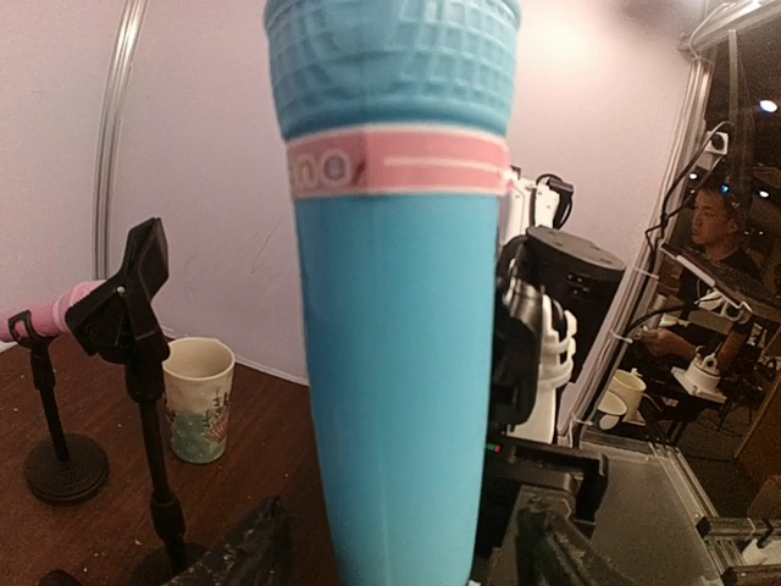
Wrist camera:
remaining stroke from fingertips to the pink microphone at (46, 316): 0.168 metres
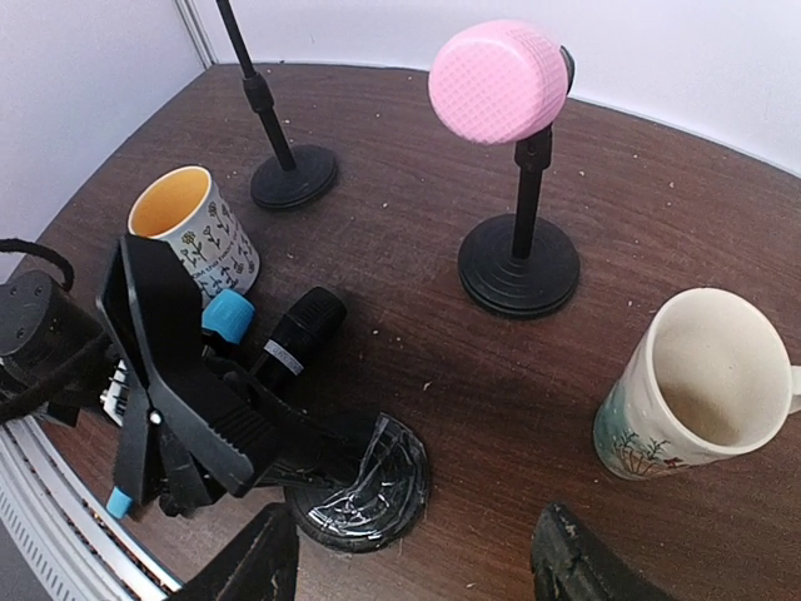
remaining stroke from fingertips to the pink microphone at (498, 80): 0.063 metres
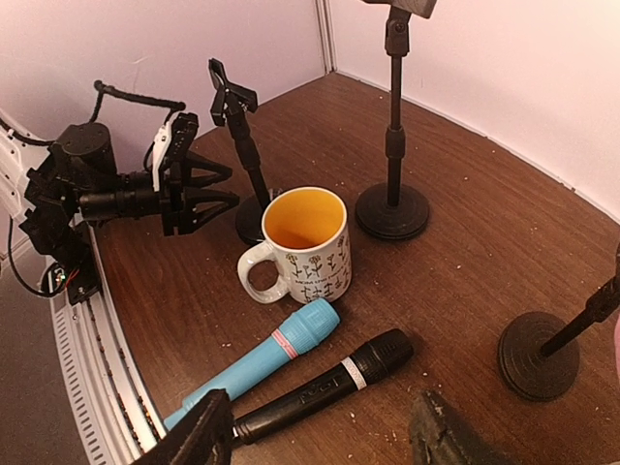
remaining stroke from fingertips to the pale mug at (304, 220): 0.290 metres
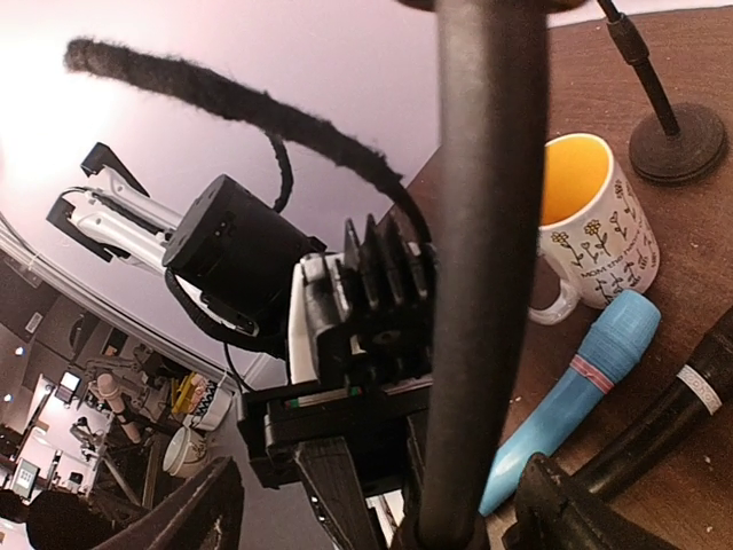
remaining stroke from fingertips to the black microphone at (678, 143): 0.233 metres
